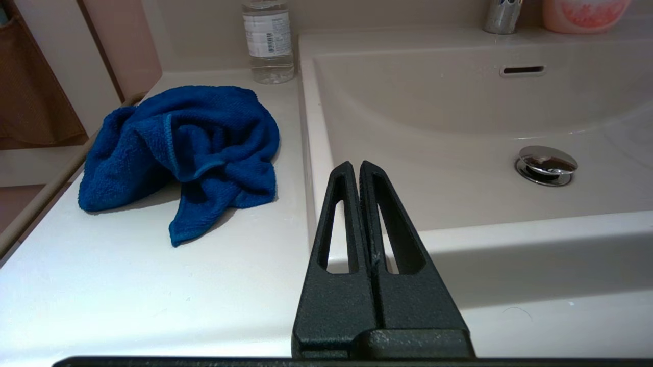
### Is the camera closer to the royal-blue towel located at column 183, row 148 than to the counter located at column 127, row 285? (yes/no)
No.

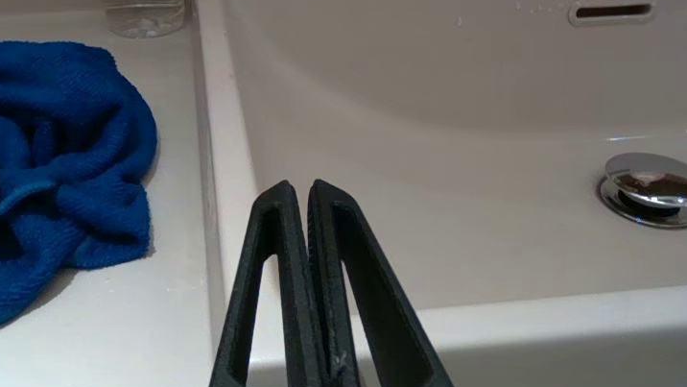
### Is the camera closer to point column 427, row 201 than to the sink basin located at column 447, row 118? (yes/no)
Yes.

